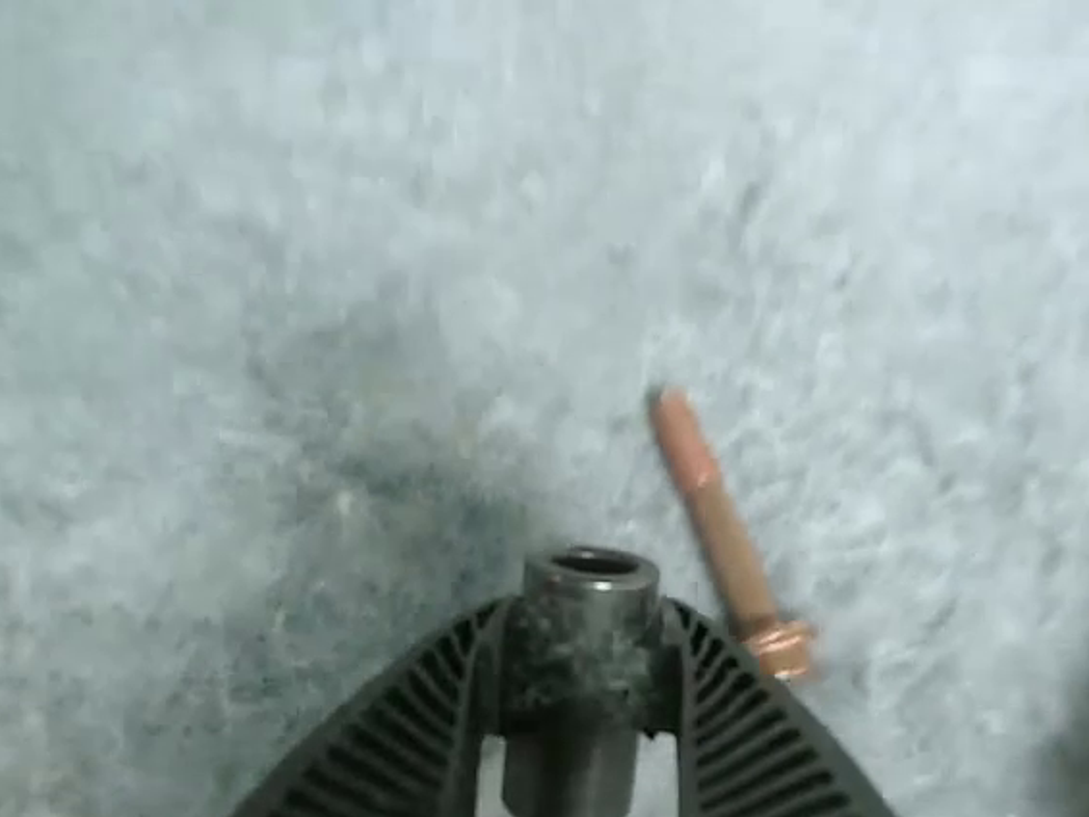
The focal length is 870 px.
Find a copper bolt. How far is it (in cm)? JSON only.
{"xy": [779, 642], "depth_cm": 17.2}
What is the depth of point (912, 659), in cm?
18.3
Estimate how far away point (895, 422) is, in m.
0.209
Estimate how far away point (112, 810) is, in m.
0.165
